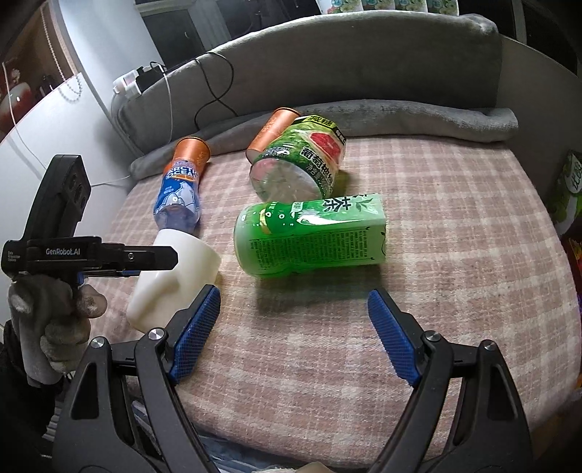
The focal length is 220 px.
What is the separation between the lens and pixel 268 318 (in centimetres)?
18.6

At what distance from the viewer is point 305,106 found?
1.066ft

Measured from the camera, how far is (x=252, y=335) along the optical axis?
17.9cm

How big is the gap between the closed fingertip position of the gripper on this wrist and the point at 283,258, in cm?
4.4

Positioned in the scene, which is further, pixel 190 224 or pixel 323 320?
pixel 190 224

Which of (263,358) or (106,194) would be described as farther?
(106,194)

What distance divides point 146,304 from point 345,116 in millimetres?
341

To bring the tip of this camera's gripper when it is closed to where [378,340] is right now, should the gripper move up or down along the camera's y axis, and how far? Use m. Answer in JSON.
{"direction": "down", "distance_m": 0.047}

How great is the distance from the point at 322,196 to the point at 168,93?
409 millimetres

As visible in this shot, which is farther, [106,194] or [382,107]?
[106,194]

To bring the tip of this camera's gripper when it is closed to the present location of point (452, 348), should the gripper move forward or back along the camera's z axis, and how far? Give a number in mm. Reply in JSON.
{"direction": "back", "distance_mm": 70}

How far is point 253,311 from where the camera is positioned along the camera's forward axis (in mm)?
194

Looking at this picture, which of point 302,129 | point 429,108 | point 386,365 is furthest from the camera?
point 429,108

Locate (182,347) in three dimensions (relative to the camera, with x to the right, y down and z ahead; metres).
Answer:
(-0.039, 0.042, 0.066)

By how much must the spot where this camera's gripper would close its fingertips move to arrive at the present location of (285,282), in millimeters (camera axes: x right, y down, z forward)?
(-7, 12, 75)

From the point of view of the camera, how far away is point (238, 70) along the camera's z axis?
0.304 m

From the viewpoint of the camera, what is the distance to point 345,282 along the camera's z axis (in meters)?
0.187

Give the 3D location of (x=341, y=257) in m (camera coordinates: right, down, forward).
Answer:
(0.036, 0.020, 0.163)

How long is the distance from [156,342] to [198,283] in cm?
12.2

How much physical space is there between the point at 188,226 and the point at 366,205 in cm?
22.1

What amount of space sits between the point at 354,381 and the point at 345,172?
23.5 cm

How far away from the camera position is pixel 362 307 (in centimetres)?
16.8

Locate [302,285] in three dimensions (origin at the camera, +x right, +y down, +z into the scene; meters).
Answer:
(0.010, 0.050, 0.197)

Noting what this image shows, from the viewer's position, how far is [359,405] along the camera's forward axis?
0.394ft

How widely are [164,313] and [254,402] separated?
0.103 meters

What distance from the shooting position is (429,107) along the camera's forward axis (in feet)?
0.800

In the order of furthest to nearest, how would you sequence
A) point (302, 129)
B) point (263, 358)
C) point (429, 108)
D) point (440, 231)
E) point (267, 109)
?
1. point (267, 109)
2. point (429, 108)
3. point (302, 129)
4. point (440, 231)
5. point (263, 358)
